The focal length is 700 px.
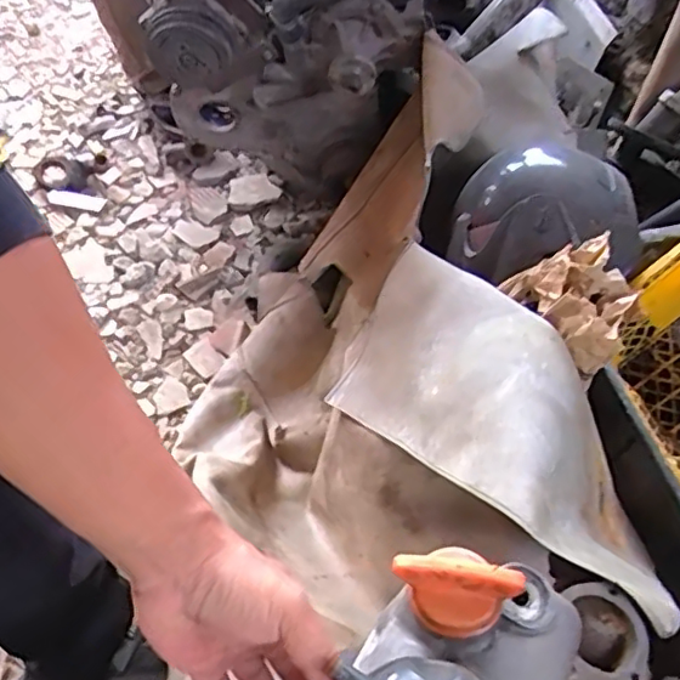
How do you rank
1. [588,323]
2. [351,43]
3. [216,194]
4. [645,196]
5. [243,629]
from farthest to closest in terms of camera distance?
1. [216,194]
2. [645,196]
3. [351,43]
4. [588,323]
5. [243,629]

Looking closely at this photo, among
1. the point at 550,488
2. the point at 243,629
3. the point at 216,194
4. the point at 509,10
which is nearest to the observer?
the point at 243,629

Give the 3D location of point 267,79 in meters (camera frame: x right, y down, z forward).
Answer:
(-0.119, -0.429, 1.147)

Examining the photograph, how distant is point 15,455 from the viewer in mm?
311

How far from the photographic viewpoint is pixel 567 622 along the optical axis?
0.413m

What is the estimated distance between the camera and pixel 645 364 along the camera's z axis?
97.3 cm

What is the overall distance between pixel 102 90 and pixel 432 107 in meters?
1.072

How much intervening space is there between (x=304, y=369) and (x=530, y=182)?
48.4cm

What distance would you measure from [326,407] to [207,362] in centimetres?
25.7

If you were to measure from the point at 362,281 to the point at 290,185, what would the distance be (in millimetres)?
489

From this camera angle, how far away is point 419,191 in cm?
102.4

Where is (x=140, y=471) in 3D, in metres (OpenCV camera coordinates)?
(-0.095, 0.063, 0.332)

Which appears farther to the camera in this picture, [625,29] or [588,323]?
[625,29]

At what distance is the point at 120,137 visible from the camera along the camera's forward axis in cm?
160.2

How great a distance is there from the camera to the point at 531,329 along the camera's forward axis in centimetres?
72.4

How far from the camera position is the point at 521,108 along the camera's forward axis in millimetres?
1175

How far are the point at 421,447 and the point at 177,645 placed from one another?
0.416 meters

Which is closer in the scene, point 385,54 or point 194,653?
point 194,653

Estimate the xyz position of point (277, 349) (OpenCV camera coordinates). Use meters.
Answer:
(-0.109, 0.016, 1.213)

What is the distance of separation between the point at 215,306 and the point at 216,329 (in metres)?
0.062

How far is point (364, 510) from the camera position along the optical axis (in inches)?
35.55

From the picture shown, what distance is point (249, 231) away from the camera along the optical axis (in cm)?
147.1

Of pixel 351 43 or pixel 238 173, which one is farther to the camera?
pixel 238 173
